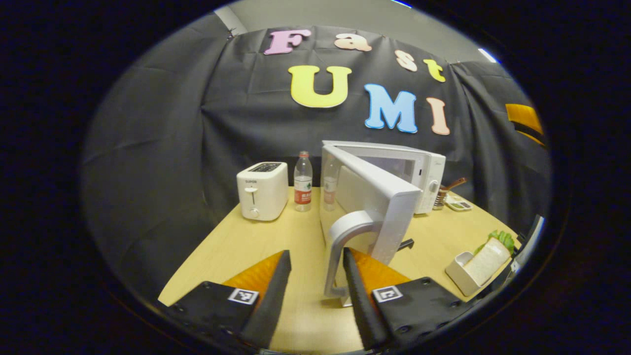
**Do you think the wooden table at pixel 246,241 or the white microwave at pixel 424,170 is closer to the camera? Format: JSON**
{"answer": "wooden table"}

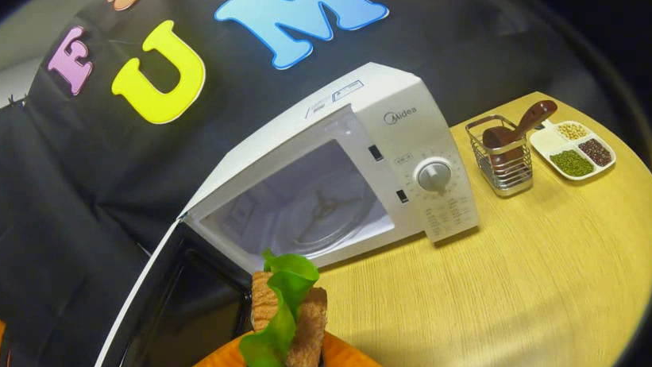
**Do you think the surface at 187,109 or the dial at pixel 433,174 is closer to the camera? Format: JSON**
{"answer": "dial at pixel 433,174"}

